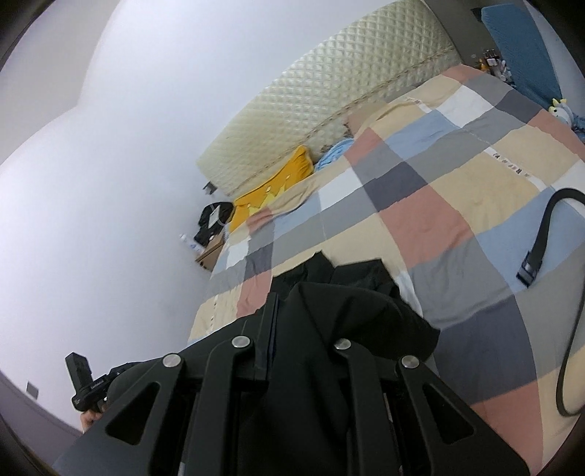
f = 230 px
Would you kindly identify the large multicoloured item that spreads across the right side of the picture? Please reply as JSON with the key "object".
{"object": "checked bed cover"}
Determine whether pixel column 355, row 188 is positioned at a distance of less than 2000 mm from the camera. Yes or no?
Yes
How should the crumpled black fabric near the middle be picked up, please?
Pinch a fold and lift gently.
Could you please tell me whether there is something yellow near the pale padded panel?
Yes, there is something yellow beside it.
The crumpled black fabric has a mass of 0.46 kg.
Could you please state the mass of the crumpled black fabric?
0.46 kg
